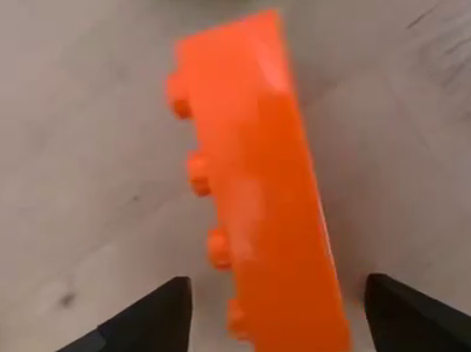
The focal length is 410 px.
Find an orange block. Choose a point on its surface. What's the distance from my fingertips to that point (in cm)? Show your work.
Where the fingertips would meet: pixel (278, 299), depth ≈ 11.0 cm
Orange block: pixel (230, 86), depth ≈ 7.5 cm
Forward = object depth - fingertip depth = 7.5 - 11.0 = -3.5 cm
Right of the fingertips ≈ -1.2 cm
Down from the fingertips ≈ -4.5 cm
Distance = √(forward² + right² + down²) = √((-3.5)² + (-1.2)² + (-4.5)²) = 5.8 cm
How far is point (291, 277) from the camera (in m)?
0.080
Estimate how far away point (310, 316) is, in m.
0.081
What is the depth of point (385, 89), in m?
0.096
